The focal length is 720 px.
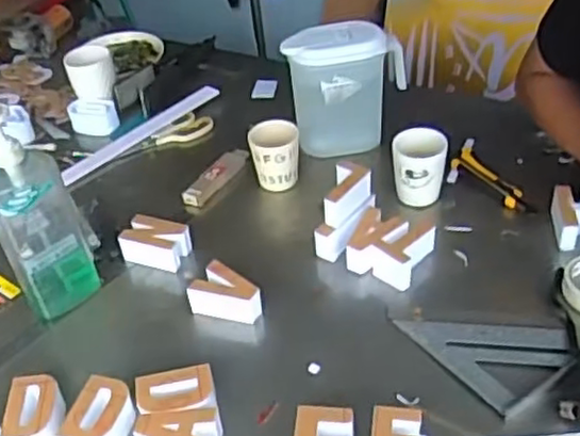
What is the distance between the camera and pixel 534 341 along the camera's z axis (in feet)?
2.700

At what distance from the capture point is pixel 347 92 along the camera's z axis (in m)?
1.069

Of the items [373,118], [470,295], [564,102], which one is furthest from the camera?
[373,118]

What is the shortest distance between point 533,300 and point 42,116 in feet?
3.010

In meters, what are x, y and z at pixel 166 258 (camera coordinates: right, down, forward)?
(-0.167, 0.055, 0.965)

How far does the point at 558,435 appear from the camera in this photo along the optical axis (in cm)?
74.6

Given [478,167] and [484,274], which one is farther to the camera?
[478,167]

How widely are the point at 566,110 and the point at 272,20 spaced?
1507mm

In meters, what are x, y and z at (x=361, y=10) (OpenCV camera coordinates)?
(0.202, -0.590, 2.070)

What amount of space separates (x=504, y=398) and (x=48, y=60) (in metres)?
1.160

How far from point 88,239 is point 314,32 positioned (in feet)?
1.450

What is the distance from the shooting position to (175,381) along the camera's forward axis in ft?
2.529

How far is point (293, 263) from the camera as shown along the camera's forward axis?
38.58 inches

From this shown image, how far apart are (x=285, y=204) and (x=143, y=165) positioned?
0.267m

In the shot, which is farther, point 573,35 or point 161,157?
point 161,157

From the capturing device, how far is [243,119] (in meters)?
1.287

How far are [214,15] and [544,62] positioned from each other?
1297mm

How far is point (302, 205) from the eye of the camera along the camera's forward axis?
1077 mm

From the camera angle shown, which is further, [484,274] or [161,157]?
[161,157]

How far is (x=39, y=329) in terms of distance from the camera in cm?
90.4

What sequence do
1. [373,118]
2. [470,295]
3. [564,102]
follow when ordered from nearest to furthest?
[470,295]
[564,102]
[373,118]

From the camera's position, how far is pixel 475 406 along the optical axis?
765 millimetres

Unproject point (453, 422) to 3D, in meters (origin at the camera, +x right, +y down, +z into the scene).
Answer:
(0.173, 0.216, 0.756)
